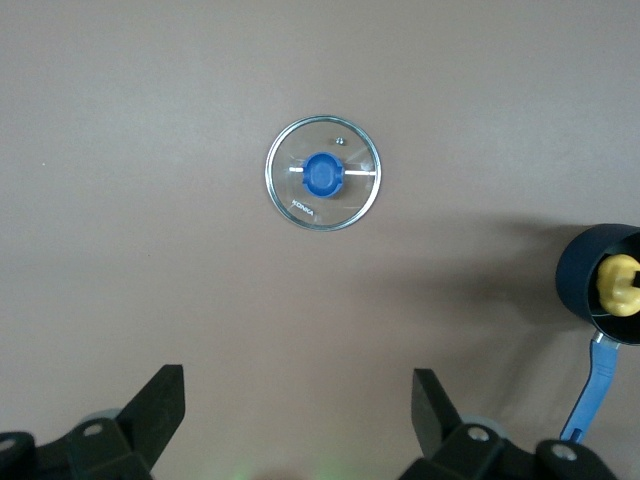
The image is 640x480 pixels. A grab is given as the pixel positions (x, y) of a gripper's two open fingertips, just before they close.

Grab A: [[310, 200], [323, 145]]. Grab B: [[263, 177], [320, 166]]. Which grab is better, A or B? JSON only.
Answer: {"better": "A", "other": "finger_hits_object"}

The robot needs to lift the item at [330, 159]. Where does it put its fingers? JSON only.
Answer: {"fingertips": [[296, 165], [348, 183]]}

